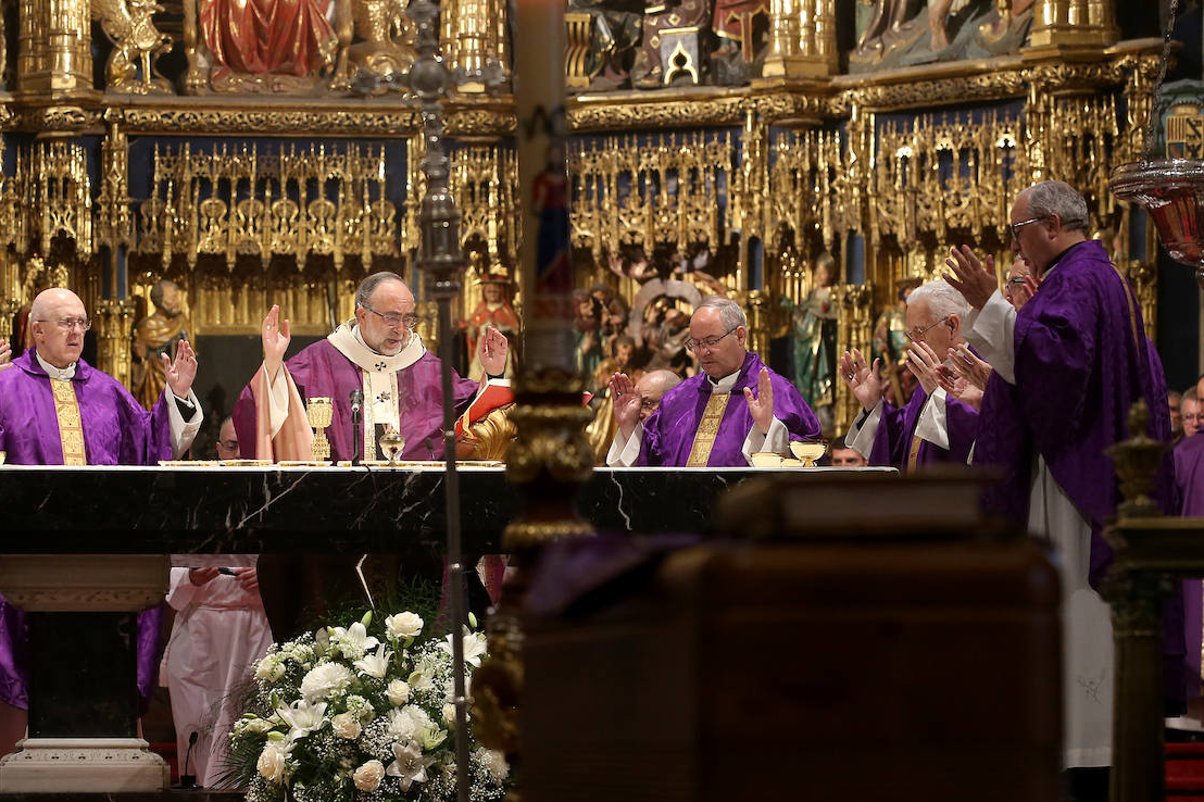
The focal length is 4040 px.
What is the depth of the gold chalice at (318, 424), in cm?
1410.9
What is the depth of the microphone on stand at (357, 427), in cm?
1403.9
